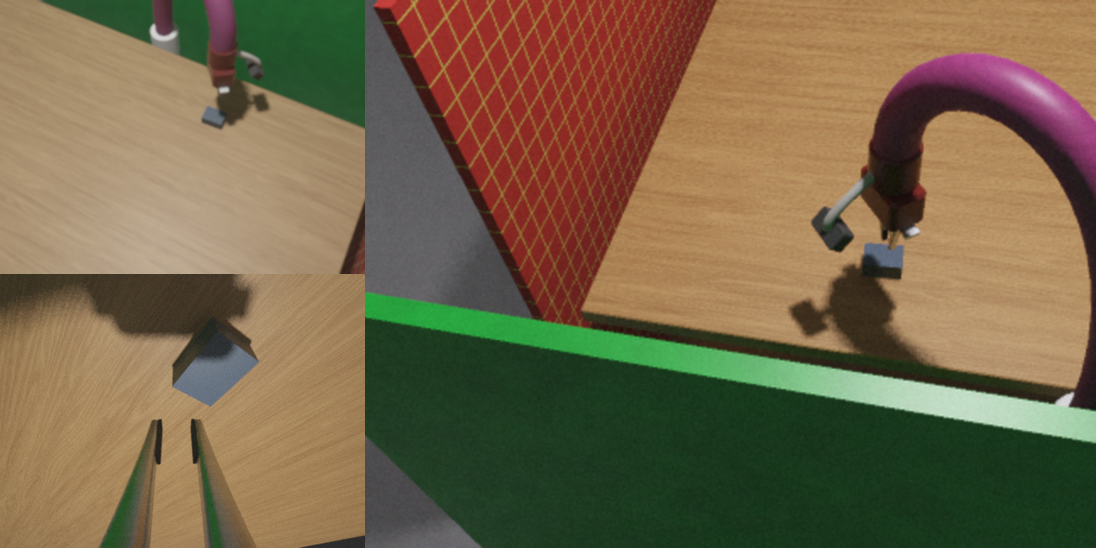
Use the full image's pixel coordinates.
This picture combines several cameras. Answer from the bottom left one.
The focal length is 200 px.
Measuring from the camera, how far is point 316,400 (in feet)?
0.74

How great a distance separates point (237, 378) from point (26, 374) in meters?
0.20

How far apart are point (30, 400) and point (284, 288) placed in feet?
0.87

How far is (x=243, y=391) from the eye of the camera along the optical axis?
215 millimetres

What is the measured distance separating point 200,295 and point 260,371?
0.305 ft

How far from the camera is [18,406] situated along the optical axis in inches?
8.86

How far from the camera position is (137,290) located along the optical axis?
0.14m

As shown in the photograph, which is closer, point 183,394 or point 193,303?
point 193,303

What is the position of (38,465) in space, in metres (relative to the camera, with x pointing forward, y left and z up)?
(0.319, 0.233, -0.089)

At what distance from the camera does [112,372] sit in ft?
0.64

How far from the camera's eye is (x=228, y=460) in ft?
1.04

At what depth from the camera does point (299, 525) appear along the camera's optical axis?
59.1 centimetres

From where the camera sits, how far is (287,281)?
0.14 meters

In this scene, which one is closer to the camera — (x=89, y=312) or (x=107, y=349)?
(x=89, y=312)

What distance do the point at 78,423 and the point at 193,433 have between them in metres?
0.20

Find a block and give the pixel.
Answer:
(213, 364)

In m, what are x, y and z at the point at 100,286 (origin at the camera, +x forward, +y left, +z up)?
(0.142, 0.059, 0.090)

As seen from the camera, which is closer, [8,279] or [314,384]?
[8,279]
